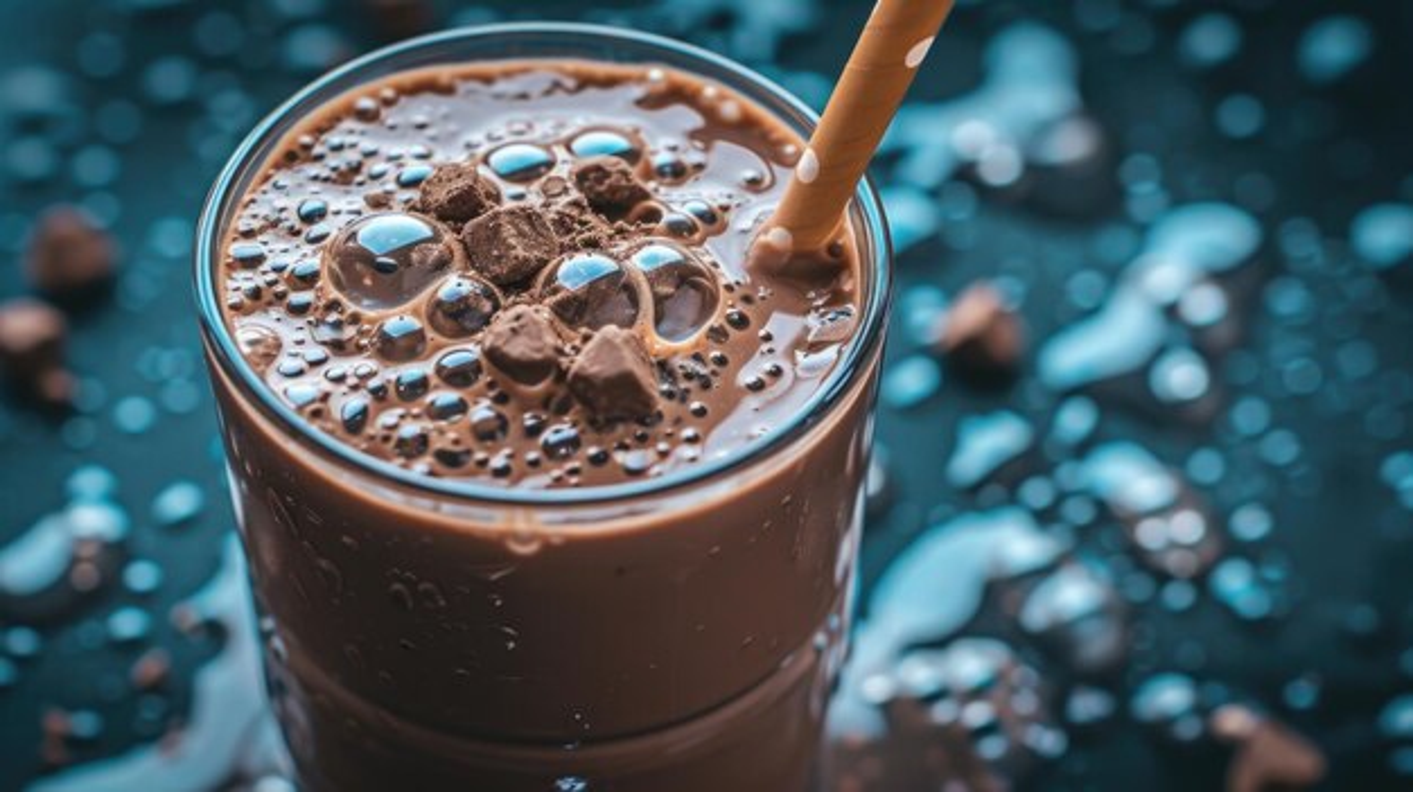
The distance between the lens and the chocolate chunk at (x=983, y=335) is 472 millimeters.
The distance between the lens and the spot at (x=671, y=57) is 390 millimeters.
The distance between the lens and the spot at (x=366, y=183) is 374 millimeters.
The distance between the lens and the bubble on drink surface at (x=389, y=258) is 357 millimeters.
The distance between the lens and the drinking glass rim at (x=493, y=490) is 332 millimeters.
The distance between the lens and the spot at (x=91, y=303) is 474 millimeters.
